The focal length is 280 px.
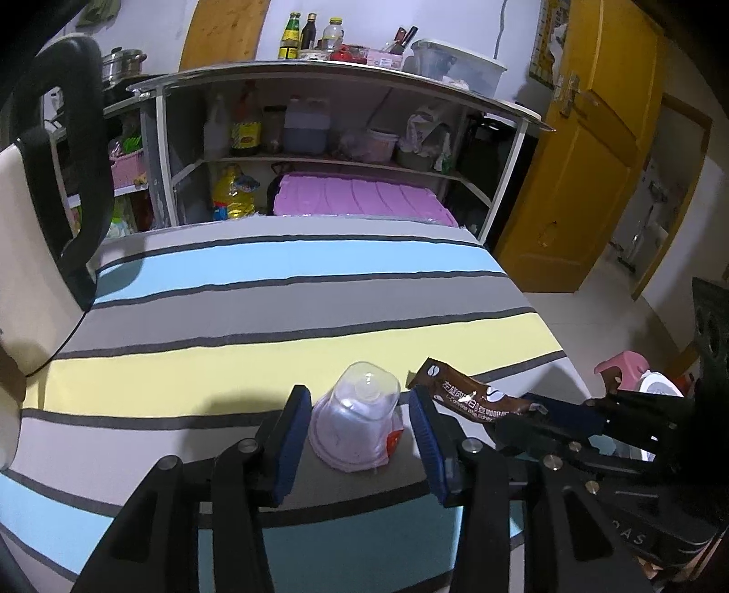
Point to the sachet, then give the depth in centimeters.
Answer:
(469, 392), 14.4 centimeters

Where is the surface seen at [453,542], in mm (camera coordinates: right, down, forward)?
(45, 108, 99)

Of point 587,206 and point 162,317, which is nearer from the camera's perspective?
point 162,317

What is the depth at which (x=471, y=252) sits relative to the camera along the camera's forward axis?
0.914ft

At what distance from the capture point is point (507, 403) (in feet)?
0.464

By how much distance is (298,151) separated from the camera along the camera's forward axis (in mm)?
852

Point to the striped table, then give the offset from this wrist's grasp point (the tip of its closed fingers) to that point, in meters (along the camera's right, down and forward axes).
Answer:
(292, 292), offset (-0.049, -0.054, 0.065)

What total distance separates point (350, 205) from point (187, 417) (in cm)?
72.8

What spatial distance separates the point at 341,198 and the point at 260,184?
43.7cm

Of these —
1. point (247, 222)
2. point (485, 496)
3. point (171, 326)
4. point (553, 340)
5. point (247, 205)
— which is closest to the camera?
point (485, 496)

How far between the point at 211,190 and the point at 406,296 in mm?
1144

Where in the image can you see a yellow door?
(583, 174)

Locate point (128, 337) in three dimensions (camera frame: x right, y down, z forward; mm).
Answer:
(-161, 13, 144)

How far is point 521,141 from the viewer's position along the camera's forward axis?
605 millimetres

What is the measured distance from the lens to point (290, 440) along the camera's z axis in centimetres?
8.4

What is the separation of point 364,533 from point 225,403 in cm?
9.6

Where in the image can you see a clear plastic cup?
[356,424]

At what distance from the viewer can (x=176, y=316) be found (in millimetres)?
164

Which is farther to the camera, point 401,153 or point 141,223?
point 401,153

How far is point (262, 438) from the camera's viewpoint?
82mm

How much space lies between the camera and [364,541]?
0.097 m

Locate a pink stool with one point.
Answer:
[622,365]
